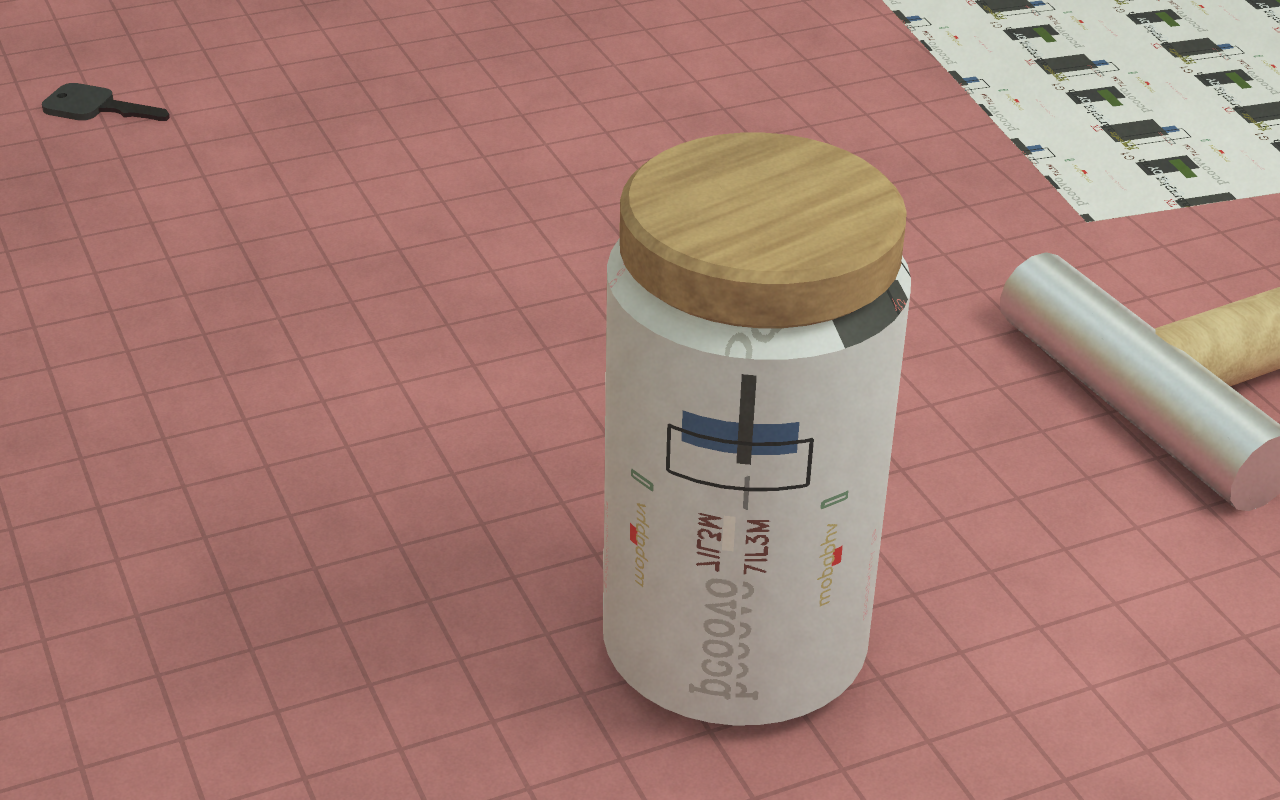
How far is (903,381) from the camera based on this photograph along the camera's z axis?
0.638 m

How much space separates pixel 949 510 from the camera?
586 mm

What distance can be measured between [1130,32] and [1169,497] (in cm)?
31.4

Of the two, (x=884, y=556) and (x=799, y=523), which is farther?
(x=884, y=556)

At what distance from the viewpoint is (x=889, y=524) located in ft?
1.906

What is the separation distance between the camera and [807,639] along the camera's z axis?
0.494 m

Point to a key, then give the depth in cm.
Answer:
(94, 103), 77.0 cm

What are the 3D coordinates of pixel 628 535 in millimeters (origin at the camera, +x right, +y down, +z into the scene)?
(-3, 33, 489)

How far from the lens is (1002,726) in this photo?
20.33 inches

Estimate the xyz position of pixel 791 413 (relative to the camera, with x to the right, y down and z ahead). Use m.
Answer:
(0.034, 0.003, 0.449)

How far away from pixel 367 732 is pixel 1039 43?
46.3 cm

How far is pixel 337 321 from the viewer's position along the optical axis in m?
0.659

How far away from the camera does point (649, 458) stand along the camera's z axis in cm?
46.8

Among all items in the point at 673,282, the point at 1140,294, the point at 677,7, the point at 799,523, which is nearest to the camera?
the point at 673,282

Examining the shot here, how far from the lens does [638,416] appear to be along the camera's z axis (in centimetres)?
46.5

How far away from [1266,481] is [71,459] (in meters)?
0.353

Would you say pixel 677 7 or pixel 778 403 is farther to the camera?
pixel 677 7

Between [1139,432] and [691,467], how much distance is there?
0.697 ft
